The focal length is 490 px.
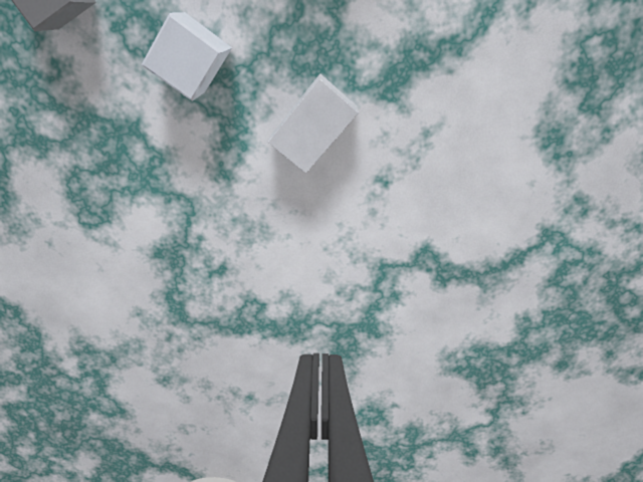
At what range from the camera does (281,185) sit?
35.6 centimetres

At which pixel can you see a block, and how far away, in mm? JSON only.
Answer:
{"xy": [313, 124], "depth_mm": 313}

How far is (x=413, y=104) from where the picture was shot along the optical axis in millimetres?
330

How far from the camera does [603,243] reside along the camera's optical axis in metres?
0.372

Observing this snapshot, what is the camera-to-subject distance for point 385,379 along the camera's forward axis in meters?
0.433

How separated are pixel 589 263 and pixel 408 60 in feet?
0.693

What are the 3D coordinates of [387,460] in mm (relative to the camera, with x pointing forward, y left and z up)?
(476, -64, -213)

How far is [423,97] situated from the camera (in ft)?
1.076

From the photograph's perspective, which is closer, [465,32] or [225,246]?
[465,32]

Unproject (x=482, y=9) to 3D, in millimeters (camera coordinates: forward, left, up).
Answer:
(304, -100, 144)

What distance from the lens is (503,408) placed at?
17.50 inches

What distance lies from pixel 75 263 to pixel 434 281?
0.284 meters

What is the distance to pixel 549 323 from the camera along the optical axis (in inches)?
15.91

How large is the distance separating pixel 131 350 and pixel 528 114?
367mm

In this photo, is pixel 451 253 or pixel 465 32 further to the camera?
pixel 451 253

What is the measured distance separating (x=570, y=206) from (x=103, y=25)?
0.343m

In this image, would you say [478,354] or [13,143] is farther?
[478,354]

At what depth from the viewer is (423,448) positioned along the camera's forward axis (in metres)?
0.468
